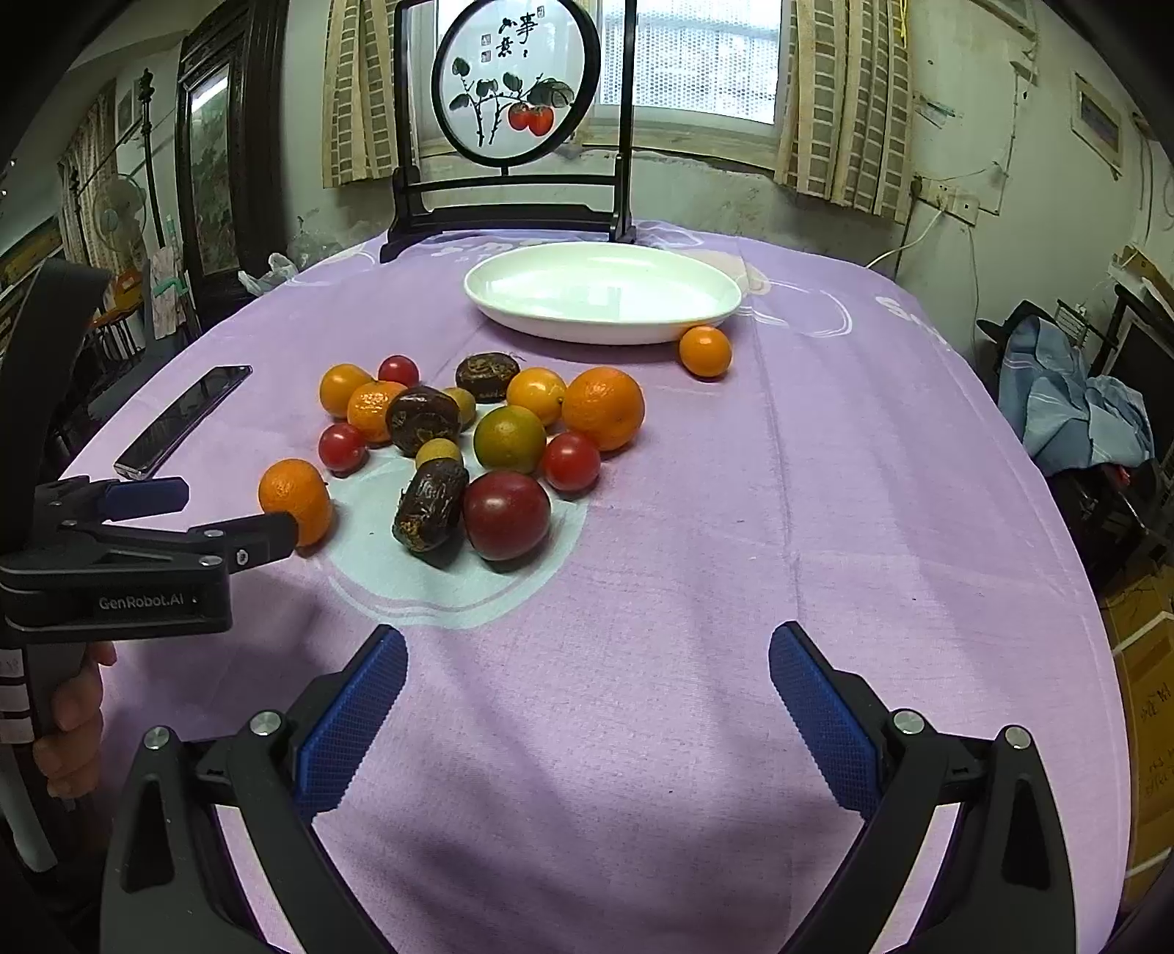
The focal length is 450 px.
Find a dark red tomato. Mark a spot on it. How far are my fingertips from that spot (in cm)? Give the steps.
Where the fingertips would meet: pixel (593, 625), depth ≈ 12.9 cm
Dark red tomato: pixel (507, 508), depth ≈ 17.9 cm
Ahead = object depth − fingertip depth = 17.9 − 12.9 = 5.0 cm
Right of the fingertips ≈ -3.4 cm
Down from the fingertips ≈ -3.3 cm
Distance = √(ahead² + right² + down²) = √(5.0² + (-3.4)² + (-3.3)²) = 6.9 cm
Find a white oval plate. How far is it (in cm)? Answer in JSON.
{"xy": [588, 293], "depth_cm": 41.4}
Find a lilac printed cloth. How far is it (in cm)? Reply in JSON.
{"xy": [588, 770], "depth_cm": 13.5}
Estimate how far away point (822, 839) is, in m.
0.110
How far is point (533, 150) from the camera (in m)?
0.459
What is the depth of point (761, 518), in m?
0.218
